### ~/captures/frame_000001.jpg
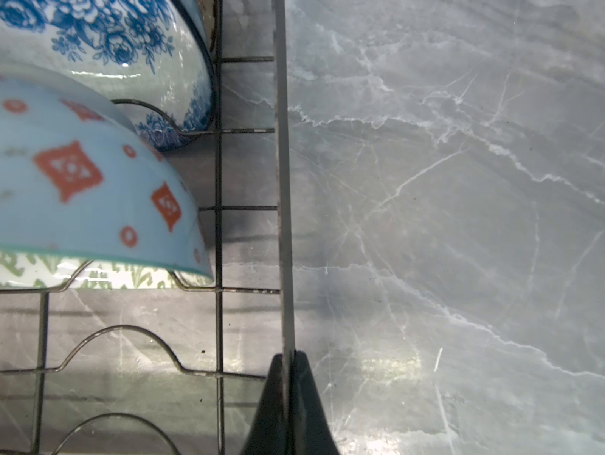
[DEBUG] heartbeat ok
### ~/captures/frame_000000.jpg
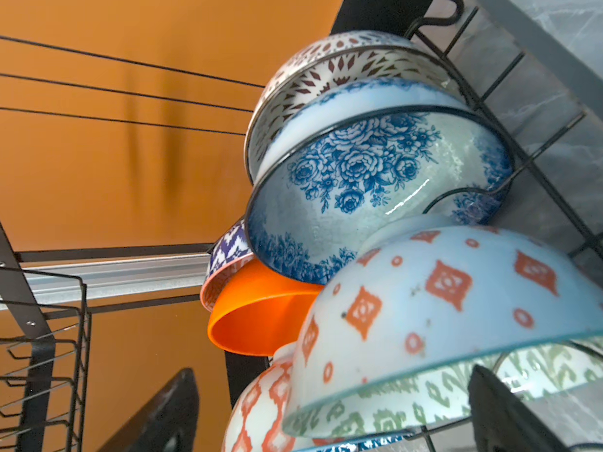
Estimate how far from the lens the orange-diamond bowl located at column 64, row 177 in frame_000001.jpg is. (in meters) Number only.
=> 0.048
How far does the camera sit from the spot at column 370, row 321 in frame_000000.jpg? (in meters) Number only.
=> 0.090
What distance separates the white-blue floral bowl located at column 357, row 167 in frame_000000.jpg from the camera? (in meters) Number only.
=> 0.186
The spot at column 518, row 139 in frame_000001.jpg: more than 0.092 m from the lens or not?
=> yes
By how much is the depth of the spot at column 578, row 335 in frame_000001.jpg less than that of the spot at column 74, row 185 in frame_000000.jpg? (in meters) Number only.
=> 0.285
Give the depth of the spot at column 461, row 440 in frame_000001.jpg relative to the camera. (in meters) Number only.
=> 0.136
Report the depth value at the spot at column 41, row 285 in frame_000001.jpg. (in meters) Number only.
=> 0.119
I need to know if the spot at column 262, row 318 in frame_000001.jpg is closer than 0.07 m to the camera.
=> no
